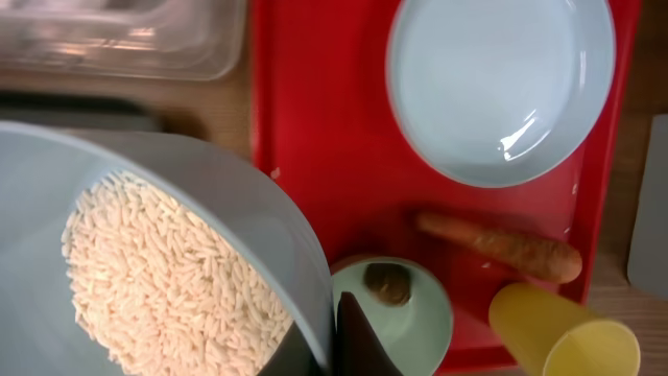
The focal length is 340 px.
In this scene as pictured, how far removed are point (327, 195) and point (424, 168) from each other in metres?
0.084

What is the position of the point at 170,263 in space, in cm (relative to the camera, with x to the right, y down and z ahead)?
(-5.1, 2.3, 10.6)

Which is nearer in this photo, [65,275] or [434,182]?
[65,275]

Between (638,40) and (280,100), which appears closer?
(280,100)

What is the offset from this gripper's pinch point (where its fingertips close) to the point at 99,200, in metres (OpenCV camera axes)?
(-0.071, -0.030, 0.008)

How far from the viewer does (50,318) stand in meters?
0.103

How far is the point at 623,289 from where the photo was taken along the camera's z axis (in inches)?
13.14

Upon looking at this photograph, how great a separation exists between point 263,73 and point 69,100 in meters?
0.141

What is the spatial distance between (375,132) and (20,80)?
0.844 ft

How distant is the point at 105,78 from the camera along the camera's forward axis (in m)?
0.242

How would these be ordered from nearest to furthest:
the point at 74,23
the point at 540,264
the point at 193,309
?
1. the point at 193,309
2. the point at 74,23
3. the point at 540,264

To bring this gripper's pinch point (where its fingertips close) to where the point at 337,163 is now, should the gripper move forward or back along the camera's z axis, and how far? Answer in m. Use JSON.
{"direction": "forward", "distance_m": 0.177}

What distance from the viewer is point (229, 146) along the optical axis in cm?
26.2

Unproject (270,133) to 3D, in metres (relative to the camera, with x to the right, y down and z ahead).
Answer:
(-0.049, -0.043, 0.260)

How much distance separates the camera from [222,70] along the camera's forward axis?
251mm

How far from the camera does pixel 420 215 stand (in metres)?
0.276

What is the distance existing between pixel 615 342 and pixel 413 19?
28.0 cm

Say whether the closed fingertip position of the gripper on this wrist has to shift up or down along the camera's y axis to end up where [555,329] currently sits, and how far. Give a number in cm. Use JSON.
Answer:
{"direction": "down", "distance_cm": 6.5}

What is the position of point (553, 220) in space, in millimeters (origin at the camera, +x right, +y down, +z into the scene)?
(201, 29, 307)

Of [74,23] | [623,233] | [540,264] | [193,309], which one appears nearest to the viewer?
[193,309]

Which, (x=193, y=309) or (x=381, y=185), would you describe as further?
(x=381, y=185)

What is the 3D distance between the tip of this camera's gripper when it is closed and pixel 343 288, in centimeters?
19.2

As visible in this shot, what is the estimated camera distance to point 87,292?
0.349 feet

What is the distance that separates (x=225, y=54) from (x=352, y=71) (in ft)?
0.312

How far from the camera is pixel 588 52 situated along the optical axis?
0.902 feet

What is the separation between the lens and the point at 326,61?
0.258 m

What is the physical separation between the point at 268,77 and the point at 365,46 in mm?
78
